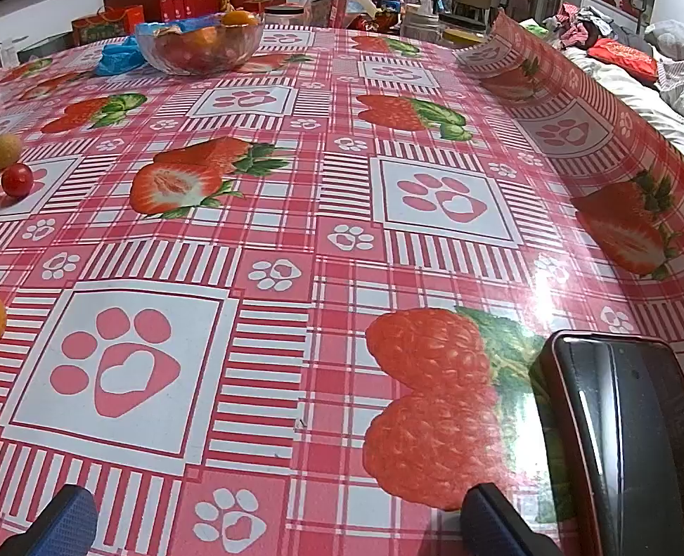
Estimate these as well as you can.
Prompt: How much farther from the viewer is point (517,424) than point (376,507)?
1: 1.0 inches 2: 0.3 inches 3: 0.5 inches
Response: 1

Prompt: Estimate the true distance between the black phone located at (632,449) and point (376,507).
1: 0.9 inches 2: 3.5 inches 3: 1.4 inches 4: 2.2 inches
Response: 2

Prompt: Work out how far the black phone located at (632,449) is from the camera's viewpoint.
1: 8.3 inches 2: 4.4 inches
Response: 2

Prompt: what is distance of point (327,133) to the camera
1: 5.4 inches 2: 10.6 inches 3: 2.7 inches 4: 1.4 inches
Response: 2

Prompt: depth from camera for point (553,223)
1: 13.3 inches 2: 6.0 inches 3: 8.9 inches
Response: 3

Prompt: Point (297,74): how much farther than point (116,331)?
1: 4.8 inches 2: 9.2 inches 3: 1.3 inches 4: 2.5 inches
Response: 2

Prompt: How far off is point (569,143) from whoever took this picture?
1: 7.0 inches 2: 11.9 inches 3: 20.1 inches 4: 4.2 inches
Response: 2

